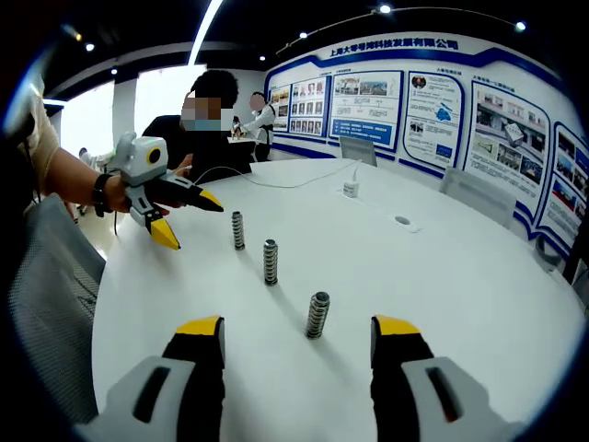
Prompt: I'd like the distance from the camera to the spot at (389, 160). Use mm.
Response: The depth is 2079 mm.

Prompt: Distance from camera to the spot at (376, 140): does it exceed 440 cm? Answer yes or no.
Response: no

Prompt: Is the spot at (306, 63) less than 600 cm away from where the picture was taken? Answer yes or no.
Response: yes

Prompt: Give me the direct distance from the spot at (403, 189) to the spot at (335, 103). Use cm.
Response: approx 251.0 cm

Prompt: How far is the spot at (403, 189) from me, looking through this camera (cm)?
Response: The spot at (403, 189) sits about 67.8 cm away.

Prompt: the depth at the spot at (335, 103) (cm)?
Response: The depth is 249.2 cm.

